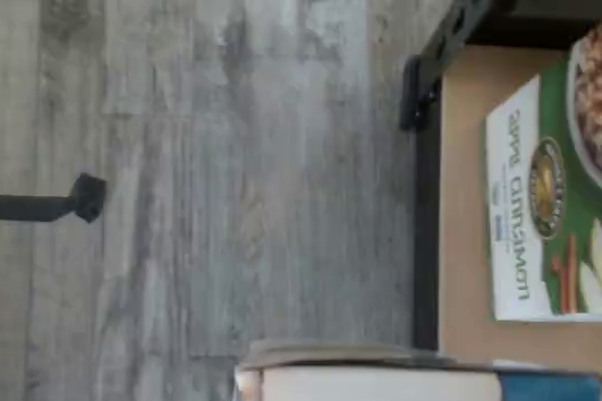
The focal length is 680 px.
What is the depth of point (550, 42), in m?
0.42
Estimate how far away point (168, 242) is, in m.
0.50
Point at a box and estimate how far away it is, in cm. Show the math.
Pixel: (545, 133)
Edges: (543, 73), (543, 320)
Apparent size = 320 - 73 = 247 px
True size ≈ 12.3 cm
Depth = focal length × true size / apparent size = 680 × 12.3 / 247 = 33.9 cm
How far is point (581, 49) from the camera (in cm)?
30.5
